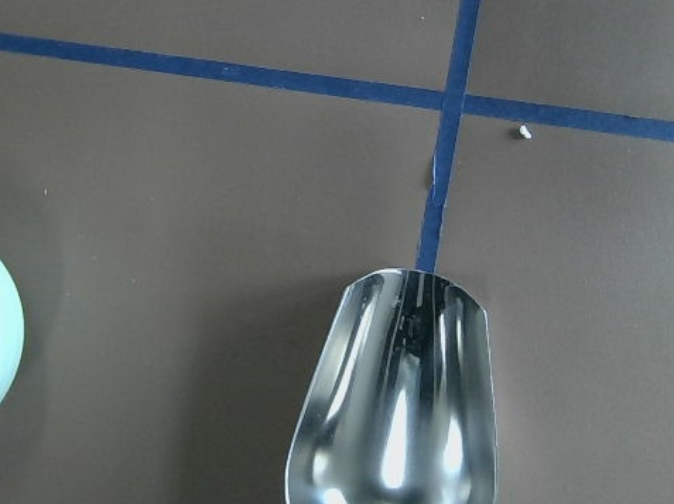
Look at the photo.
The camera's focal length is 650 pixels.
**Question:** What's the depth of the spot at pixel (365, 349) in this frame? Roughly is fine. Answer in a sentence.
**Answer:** The spot at pixel (365, 349) has a depth from the camera of 33 cm.

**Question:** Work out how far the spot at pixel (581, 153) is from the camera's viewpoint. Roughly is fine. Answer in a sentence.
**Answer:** Seen from the camera, the spot at pixel (581, 153) lies at a depth of 33 cm.

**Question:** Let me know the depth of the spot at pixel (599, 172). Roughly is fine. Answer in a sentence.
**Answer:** From the lens, the spot at pixel (599, 172) is about 33 cm away.

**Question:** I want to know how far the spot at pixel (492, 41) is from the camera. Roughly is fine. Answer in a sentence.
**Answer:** The estimated depth of the spot at pixel (492, 41) from the camera is 34 cm.

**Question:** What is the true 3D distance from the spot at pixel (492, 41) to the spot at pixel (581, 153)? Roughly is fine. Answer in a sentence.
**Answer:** A string stretched from the spot at pixel (492, 41) to the spot at pixel (581, 153) would measure 7 cm.

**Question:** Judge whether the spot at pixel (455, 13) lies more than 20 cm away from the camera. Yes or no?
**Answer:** Yes.

